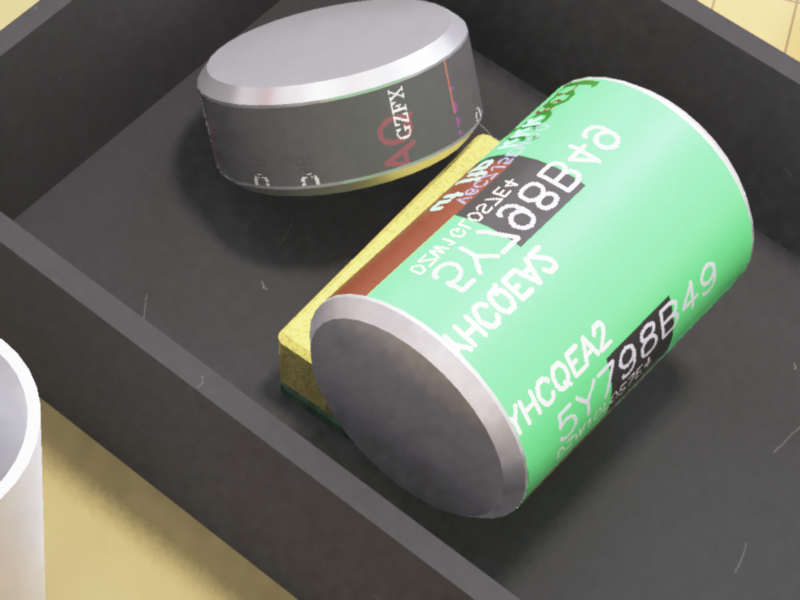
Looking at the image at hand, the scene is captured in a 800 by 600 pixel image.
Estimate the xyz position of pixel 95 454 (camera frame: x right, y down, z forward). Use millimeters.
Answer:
(-90, 46, 655)

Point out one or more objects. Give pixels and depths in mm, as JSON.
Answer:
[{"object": "can", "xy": [341, 97], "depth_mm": 644}]

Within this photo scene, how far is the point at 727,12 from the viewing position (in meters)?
0.76

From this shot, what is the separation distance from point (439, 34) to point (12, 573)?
0.21m

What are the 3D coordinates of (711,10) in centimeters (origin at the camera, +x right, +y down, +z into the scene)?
(9.3, -8.7, 66.2)

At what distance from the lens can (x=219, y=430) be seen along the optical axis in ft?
1.93

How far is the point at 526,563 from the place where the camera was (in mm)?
634

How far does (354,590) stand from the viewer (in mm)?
595

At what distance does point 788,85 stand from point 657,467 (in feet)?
0.39

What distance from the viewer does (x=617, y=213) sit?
1.896 ft

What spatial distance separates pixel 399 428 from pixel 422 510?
2.60 inches

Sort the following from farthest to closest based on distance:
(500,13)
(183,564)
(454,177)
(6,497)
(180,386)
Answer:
(500,13) > (454,177) > (183,564) > (180,386) > (6,497)

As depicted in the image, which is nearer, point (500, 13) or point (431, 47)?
point (431, 47)

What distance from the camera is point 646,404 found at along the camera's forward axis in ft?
2.19

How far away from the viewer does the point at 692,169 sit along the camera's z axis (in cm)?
59.1

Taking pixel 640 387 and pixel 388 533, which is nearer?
pixel 388 533

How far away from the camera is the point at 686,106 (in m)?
0.69

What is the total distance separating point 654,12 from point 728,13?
4.00 inches
